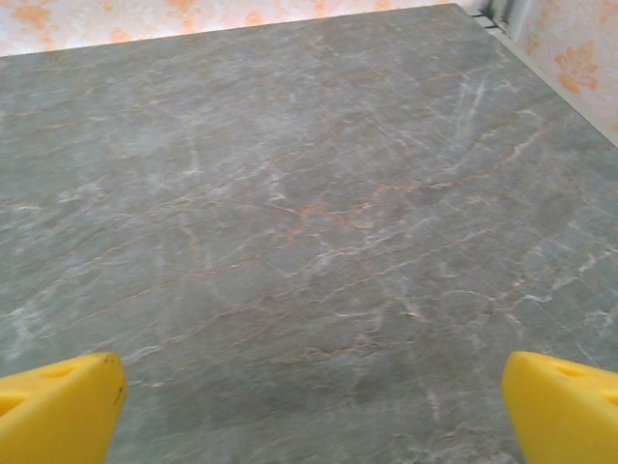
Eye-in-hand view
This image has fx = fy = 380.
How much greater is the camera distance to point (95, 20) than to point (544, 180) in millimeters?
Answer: 148
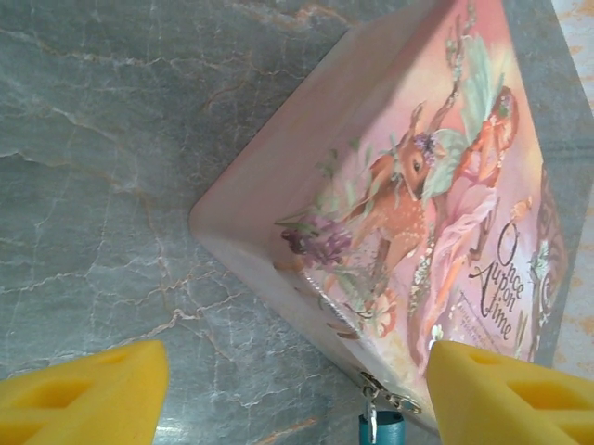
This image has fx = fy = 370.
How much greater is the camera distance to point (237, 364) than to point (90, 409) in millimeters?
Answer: 144
